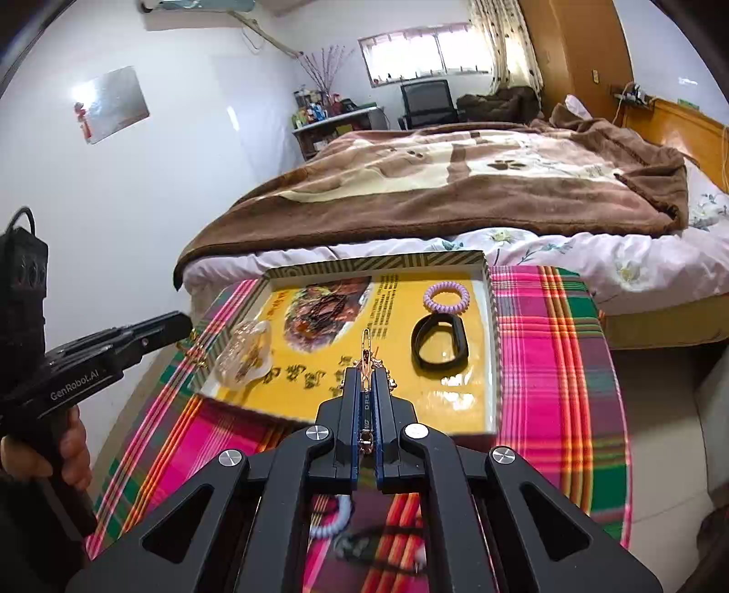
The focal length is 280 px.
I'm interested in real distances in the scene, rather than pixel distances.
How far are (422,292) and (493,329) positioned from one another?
114mm

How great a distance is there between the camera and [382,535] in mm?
157

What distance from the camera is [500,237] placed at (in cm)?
45.9

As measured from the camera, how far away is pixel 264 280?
42.1 centimetres

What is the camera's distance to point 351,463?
0.232ft

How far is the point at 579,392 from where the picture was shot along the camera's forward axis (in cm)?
18.8

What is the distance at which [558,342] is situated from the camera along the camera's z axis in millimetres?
234

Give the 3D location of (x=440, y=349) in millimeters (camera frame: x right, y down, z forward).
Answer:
(78, 43, 270)

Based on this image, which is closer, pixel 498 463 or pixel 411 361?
pixel 498 463

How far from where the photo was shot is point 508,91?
153.8 centimetres

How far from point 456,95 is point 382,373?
268.1cm

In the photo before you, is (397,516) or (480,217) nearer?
(397,516)

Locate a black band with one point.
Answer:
(438, 343)

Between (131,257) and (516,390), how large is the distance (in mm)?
1507

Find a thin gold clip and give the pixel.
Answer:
(366, 354)

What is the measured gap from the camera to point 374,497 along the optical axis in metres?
0.182

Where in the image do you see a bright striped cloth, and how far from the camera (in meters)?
(556, 347), 0.230 meters

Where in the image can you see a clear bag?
(244, 354)

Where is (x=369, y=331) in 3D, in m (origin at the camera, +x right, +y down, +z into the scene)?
(0.008, 0.028, 0.312)

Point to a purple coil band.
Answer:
[445,297]

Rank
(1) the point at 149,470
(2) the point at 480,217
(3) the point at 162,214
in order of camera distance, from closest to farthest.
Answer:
(1) the point at 149,470
(2) the point at 480,217
(3) the point at 162,214

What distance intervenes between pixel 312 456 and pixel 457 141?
141.3 centimetres
